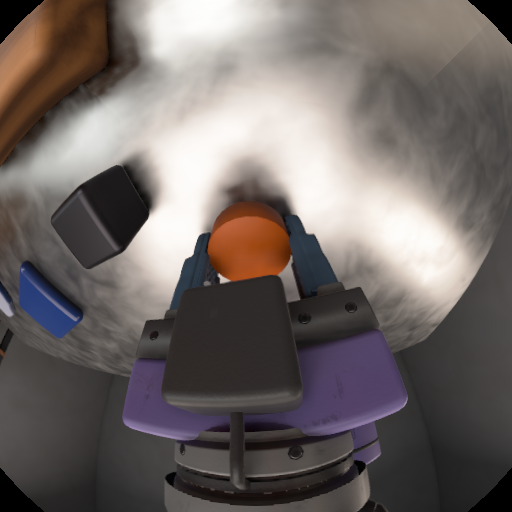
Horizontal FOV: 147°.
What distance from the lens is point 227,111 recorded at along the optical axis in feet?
0.324

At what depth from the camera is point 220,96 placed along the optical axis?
92 mm

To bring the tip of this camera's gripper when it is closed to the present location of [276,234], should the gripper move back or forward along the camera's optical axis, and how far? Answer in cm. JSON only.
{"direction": "back", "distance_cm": 3.7}

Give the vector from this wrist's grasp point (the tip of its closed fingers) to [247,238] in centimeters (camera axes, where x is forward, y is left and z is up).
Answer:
(-4.1, 0.1, -0.3)

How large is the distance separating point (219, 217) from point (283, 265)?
5.5 centimetres

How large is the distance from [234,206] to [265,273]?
0.050 metres

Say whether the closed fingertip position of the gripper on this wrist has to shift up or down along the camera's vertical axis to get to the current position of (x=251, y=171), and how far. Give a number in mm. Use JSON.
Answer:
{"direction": "up", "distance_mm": 42}

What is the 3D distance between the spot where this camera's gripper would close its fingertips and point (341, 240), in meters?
0.079

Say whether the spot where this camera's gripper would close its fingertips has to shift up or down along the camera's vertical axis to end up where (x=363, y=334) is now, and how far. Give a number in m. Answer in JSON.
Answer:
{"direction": "down", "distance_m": 0.039}

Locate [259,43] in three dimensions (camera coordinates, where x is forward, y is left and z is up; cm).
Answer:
(7.0, -0.2, 12.6)

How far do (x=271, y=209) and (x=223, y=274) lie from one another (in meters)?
0.056

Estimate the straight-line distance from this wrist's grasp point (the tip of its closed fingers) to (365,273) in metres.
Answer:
0.131

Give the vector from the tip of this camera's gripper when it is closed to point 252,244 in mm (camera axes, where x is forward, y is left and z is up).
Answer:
(-38, -2, -7)

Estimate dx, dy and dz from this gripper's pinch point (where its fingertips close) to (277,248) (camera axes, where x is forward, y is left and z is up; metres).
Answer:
(-0.034, -0.018, -0.009)

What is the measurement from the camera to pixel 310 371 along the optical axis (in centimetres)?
5.1

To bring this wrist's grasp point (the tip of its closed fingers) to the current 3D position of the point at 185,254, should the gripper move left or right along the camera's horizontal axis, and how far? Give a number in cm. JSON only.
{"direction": "left", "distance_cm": 5.6}

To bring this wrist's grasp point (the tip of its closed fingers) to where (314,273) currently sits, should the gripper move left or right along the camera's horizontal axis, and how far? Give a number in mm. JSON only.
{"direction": "right", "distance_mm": 33}

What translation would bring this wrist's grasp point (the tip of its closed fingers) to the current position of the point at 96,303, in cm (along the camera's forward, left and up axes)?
(4.8, 21.2, -7.8)

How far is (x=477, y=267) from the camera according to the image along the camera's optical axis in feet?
0.713

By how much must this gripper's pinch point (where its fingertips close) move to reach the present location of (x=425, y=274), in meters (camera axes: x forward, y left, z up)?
(0.048, -0.238, -0.039)
